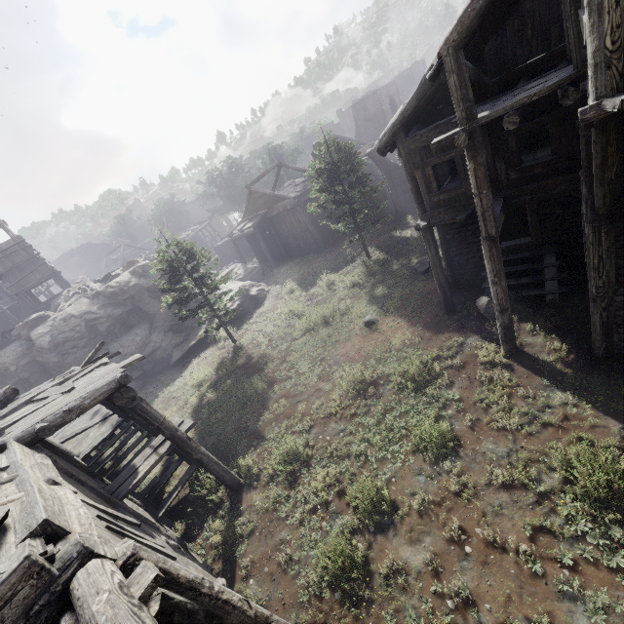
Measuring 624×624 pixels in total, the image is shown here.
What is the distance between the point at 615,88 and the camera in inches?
171

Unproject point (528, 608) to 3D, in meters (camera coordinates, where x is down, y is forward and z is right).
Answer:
(5.23, 5.49, 3.82)

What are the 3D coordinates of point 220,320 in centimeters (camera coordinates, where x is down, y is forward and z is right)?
(53, 2006, -586)

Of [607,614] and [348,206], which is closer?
[607,614]

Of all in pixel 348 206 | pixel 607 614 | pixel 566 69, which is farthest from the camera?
pixel 348 206

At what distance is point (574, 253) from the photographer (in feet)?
39.0

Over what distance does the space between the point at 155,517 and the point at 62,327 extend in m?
17.6

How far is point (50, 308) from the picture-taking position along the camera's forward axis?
28.1 metres

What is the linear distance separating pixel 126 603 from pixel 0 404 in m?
10.4

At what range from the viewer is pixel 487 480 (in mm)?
7531

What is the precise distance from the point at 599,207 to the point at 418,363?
21.4ft

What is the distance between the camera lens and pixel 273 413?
13211mm

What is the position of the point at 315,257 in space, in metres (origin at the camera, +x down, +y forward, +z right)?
(-4.93, 28.44, 0.31)

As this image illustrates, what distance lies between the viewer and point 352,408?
11555 millimetres

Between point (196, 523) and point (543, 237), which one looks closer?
point (196, 523)

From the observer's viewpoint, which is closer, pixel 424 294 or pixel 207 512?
pixel 207 512

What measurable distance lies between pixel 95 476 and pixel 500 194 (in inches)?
611

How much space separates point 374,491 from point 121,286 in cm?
2241

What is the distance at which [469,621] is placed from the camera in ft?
18.7

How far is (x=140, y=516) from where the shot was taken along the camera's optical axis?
8.40 meters

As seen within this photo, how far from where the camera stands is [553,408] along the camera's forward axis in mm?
8352

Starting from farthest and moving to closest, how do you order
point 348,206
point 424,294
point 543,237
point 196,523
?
point 348,206
point 424,294
point 543,237
point 196,523

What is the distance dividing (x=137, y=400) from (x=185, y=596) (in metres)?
5.69
